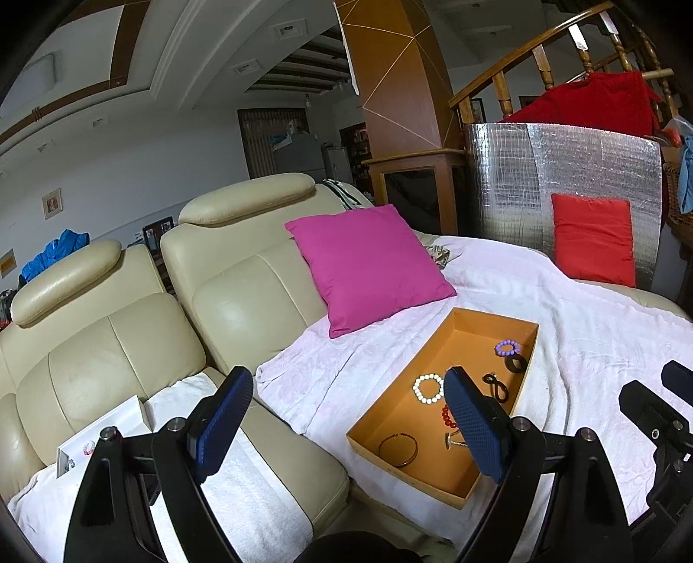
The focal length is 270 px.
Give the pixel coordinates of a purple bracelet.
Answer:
[508,347]

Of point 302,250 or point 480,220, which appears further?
point 480,220

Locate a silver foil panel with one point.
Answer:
[585,164]

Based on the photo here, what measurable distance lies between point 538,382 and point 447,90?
134.3cm

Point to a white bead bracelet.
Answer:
(429, 389)

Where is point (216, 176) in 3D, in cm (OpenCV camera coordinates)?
(-203.8, -190.7, 351.8)

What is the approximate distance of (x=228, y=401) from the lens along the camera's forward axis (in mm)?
87

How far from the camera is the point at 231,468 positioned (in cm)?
35.0

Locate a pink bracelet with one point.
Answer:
[89,447]

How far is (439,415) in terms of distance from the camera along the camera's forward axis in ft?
1.27

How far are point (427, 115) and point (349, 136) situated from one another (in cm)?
418.1

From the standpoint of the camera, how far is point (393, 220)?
0.82 metres

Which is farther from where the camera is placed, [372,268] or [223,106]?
[223,106]

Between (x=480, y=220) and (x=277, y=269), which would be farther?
(x=480, y=220)

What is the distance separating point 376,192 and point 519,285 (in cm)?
84.3

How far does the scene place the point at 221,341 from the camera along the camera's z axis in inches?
25.04

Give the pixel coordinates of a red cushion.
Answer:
[594,238]

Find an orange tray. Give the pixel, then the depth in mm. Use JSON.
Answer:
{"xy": [438, 346], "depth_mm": 520}

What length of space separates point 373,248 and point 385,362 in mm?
331

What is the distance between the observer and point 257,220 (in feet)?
2.67

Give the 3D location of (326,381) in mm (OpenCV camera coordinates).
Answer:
(-42, 175, 539)

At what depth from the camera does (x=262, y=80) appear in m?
2.97

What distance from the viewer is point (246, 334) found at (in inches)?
25.48
